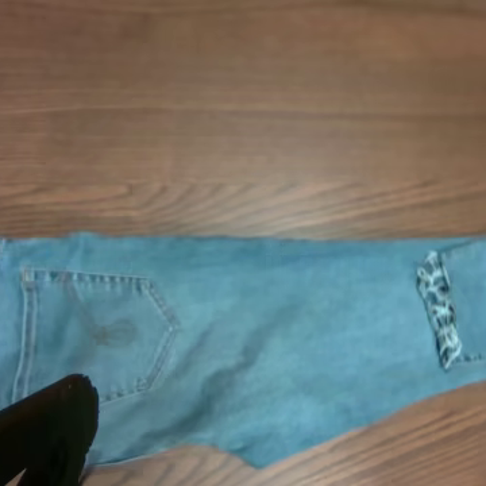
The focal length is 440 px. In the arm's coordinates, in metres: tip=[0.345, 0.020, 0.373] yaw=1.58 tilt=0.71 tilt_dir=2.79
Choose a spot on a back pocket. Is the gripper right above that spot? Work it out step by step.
Back pocket: pixel (99, 321)
Spot straight below the gripper: (200, 345)
Offset right in the image ≈ -0.096 m
Offset up in the image ≈ 0.022 m
Image right, in the arm's axes = (cos(yaw), sin(yaw)) = (cos(1.58), sin(1.58)) = (-0.009, 1.000)
Image up, in the arm's axes = (-sin(yaw), cos(yaw)) = (-1.000, -0.009)
Move = offset right · image right + offset up · image up = -0.096 · (-0.009, 1.000) + 0.022 · (-1.000, -0.009) = (-0.021, -0.096) m
New position = tip + move = (0.345, 0.020) + (-0.021, -0.096) = (0.324, -0.076) m
Distance to move = √((-0.021)² + (-0.096)²) = 0.098 m
Lined up (within 0.02 m)? 0.098 ≥ 0.02, so no
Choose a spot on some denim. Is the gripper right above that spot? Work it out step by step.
Denim: pixel (255, 343)
Spot straight below the gripper: (200, 345)
Offset right in the image ≈ 0.056 m
Offset up in the image ≈ 0.002 m
Image right, in the arm's axes = (cos(yaw), sin(yaw)) = (cos(1.58), sin(1.58)) = (-0.009, 1.000)
Image up, in the arm's axes = (-sin(yaw), cos(yaw)) = (-1.000, -0.009)
Move = offset right · image right + offset up · image up = 0.056 · (-0.009, 1.000) + 0.002 · (-1.000, -0.009) = (-0.003, 0.056) m
New position = tip + move = (0.345, 0.020) + (-0.003, 0.056) = (0.342, 0.076) m
Distance to move = √((-0.003)² + 0.056²) = 0.056 m
Lined up (within 0.02 m)? 0.056 ≥ 0.02, so no
